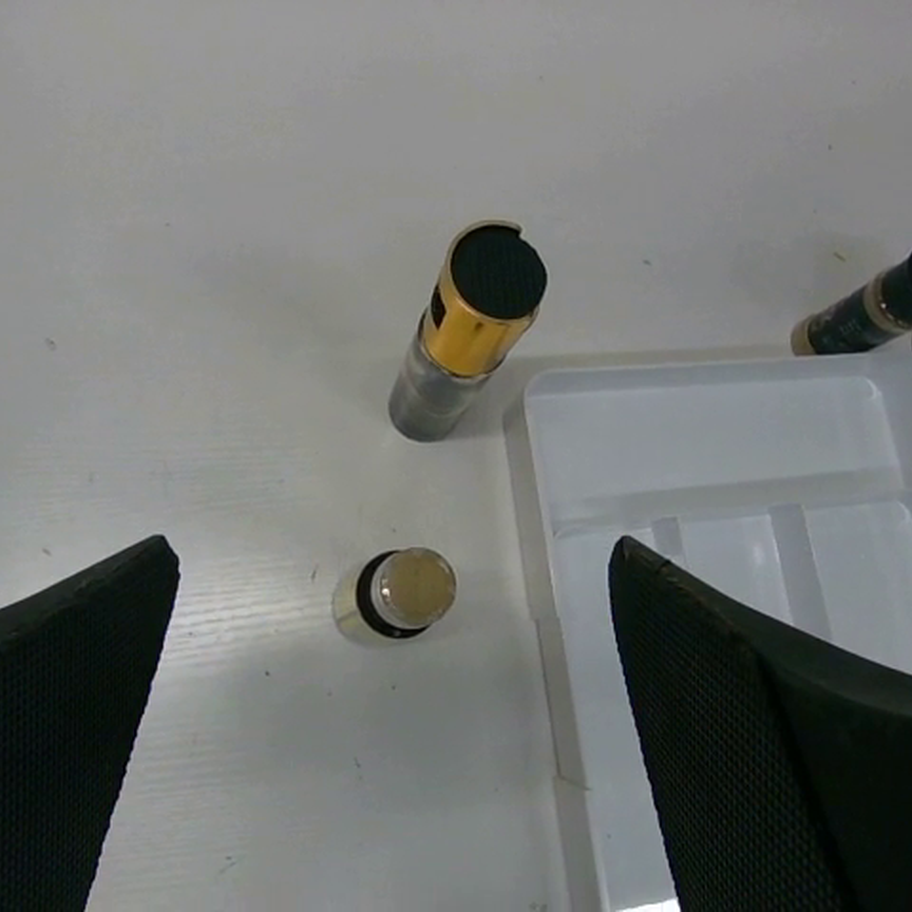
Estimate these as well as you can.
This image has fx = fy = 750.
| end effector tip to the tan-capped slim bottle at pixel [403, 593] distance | 11.8 cm |
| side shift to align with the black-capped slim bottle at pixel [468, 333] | 2.4 cm right |
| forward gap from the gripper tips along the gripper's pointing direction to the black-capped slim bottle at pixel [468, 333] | 14.2 cm |
